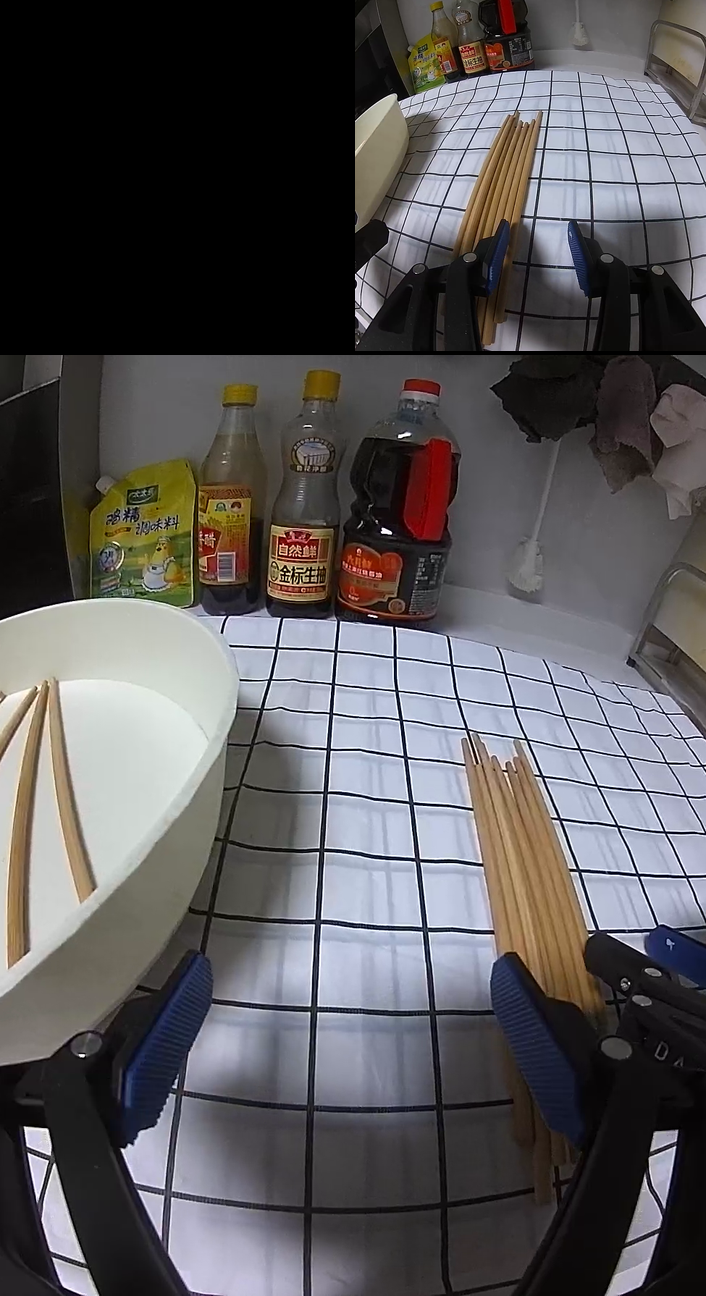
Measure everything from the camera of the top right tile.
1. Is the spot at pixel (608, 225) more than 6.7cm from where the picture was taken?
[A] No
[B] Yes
[B] Yes
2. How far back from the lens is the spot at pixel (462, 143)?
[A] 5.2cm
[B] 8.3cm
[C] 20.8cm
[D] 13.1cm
[C] 20.8cm
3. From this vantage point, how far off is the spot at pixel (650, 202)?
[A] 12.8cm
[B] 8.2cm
[A] 12.8cm
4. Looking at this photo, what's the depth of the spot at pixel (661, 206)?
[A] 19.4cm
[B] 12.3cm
[B] 12.3cm
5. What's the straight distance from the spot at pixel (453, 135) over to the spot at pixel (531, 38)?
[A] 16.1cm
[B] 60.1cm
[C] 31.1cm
[C] 31.1cm
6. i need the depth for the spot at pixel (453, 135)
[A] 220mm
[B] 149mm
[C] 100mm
[A] 220mm
